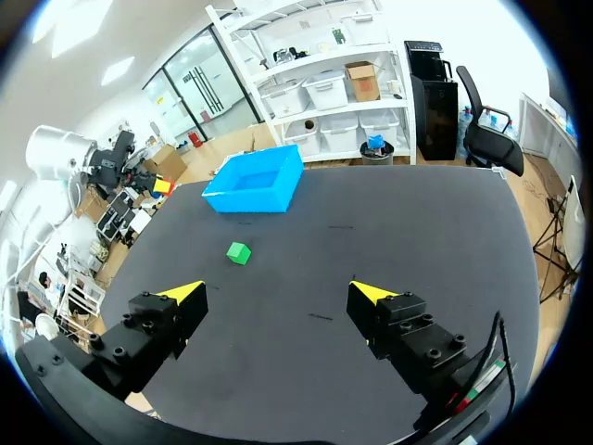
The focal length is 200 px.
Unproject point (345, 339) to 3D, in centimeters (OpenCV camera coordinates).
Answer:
(7.8, 16.1, 21.1)

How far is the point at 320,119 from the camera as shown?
4.769 feet

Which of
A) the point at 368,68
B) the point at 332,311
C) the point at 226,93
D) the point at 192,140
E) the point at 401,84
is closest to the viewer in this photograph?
the point at 332,311

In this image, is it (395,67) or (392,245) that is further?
(395,67)

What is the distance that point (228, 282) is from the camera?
1.145 feet

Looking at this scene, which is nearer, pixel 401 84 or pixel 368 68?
pixel 368 68

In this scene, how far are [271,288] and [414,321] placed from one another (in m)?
0.27

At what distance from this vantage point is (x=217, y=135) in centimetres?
392.7

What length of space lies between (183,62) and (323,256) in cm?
447.7

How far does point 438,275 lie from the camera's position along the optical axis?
207mm

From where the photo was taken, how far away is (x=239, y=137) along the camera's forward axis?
3.17 m

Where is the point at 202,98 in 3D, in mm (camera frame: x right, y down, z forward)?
(-1727, -2450, 3269)

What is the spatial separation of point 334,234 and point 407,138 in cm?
145.6

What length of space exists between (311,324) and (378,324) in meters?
0.20

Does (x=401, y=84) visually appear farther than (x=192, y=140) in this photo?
No

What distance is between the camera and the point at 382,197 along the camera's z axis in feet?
1.13

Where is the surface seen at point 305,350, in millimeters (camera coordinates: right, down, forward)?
(26, 182, 219)

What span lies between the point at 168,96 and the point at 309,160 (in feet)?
13.48

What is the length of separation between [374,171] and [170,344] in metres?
0.45

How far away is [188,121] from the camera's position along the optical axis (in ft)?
12.45

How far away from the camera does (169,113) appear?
3.70 m

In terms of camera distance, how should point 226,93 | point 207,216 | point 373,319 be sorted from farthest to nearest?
point 226,93 → point 207,216 → point 373,319

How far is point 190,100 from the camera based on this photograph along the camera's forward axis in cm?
334.2
